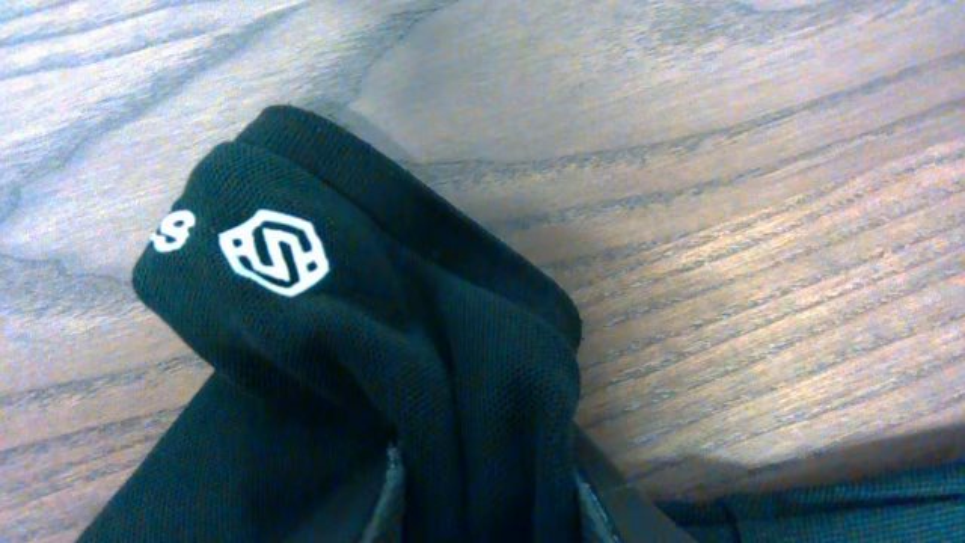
- what's the side-to-side gap from the fingers to the black fabric at [413, 356]
Tell me briefly.
- 1.3 cm left to line up with the black fabric at [413, 356].
- Say the move that gets the fingers lined up with the white logo at [273, 249]. Tell me briefly.
- Just 4.2 cm left and 3.3 cm up.
- Camera distance of the white logo at [273, 249]? Tell me briefly.
- Estimated at 9.8 cm.
- What's the camera's distance to the black fabric at [413, 356]? Tell me briefly.
- 9.4 cm.
